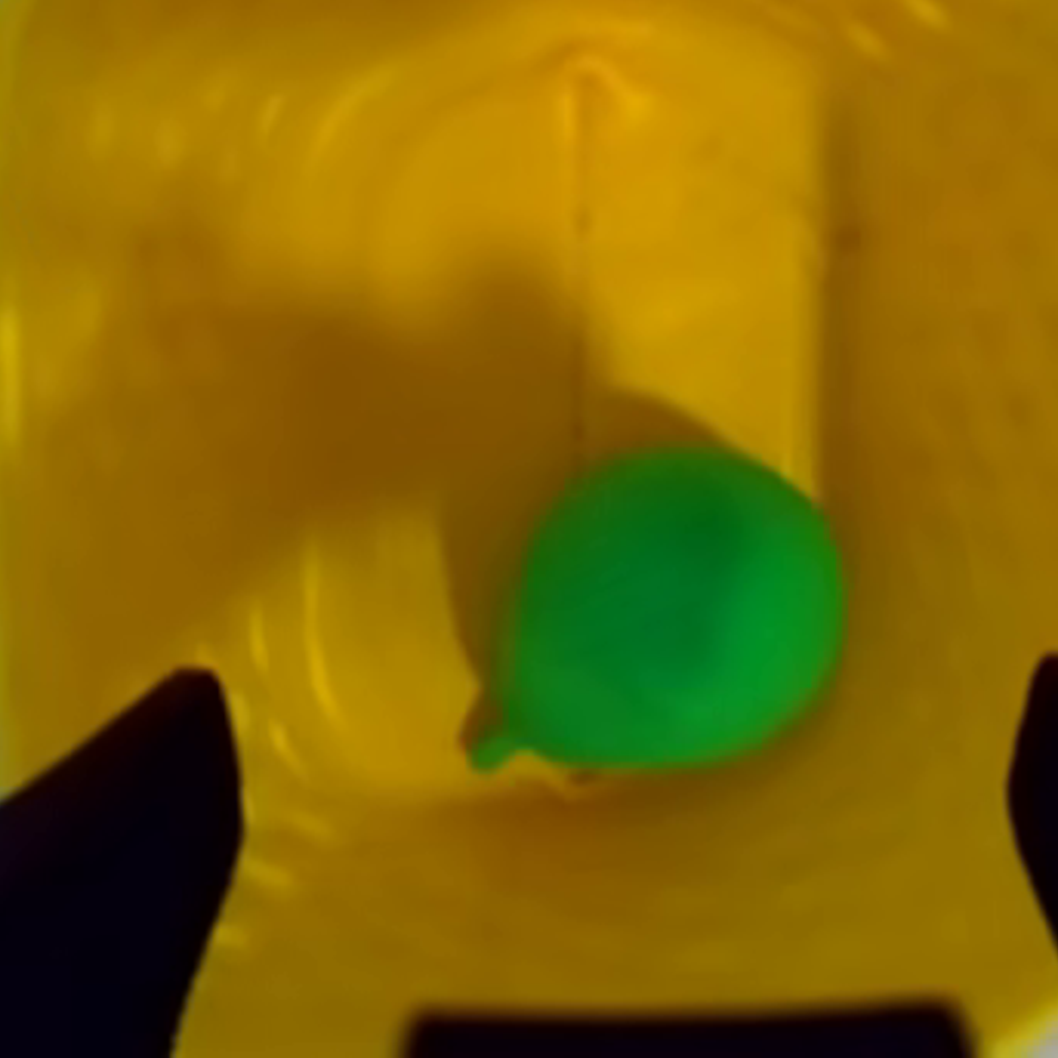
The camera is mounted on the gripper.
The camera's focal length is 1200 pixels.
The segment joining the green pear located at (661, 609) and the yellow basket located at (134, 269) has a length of thirteen centimetres.
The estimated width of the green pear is eight centimetres.
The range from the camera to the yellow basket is twenty centimetres.
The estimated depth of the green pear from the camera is twenty-seven centimetres.
